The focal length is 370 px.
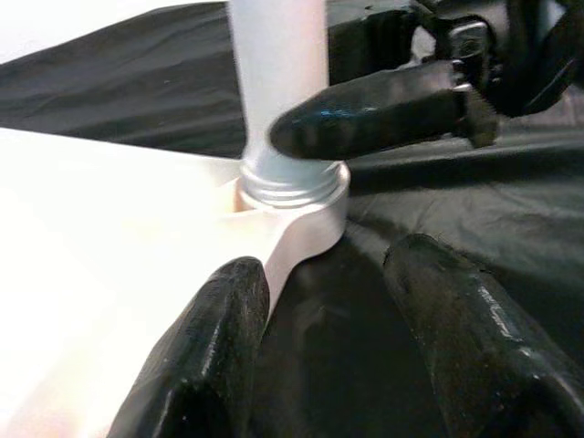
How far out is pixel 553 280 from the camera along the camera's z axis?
0.17m

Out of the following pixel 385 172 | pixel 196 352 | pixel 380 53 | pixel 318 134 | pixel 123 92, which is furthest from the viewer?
pixel 123 92

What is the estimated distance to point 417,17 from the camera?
163mm

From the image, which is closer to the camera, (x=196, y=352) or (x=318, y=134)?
(x=196, y=352)

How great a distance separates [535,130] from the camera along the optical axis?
24.9 centimetres

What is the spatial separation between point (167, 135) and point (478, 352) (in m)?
0.27

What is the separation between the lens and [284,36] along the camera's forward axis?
0.460 feet

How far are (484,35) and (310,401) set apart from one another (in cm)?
15.2

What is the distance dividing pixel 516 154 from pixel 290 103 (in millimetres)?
165

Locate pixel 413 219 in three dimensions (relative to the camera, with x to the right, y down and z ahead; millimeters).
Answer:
(66, 0, 209)

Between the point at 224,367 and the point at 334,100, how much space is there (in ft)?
0.33

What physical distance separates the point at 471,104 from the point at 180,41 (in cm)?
40.2

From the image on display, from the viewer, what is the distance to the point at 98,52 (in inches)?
17.29

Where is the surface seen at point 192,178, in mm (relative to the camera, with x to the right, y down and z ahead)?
(-59, -24, 213)

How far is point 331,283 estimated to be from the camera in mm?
186

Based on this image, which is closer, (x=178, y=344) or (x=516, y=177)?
(x=178, y=344)

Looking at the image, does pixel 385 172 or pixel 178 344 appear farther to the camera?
pixel 385 172

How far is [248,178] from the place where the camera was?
0.604 ft

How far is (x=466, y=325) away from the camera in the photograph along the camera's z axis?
66 mm

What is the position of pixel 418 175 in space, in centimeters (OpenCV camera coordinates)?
(7.7, -2.7, 23.3)

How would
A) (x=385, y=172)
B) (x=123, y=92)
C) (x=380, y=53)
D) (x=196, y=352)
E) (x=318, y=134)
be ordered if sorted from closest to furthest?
(x=196, y=352), (x=318, y=134), (x=380, y=53), (x=385, y=172), (x=123, y=92)

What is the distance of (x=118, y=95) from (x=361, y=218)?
27.1cm

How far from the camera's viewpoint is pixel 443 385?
0.07 m
